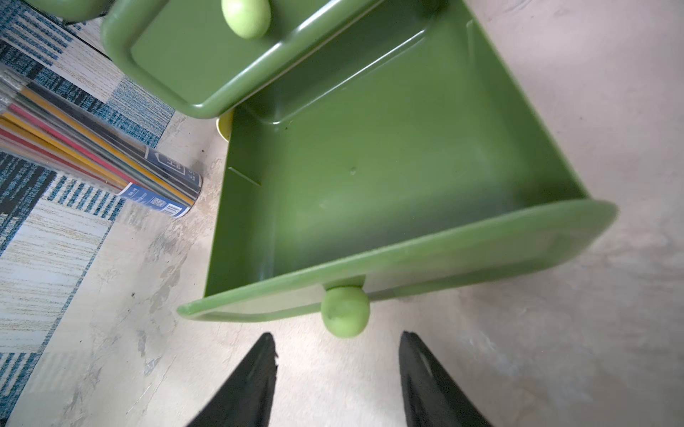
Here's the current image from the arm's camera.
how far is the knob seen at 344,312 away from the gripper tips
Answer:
18 mm
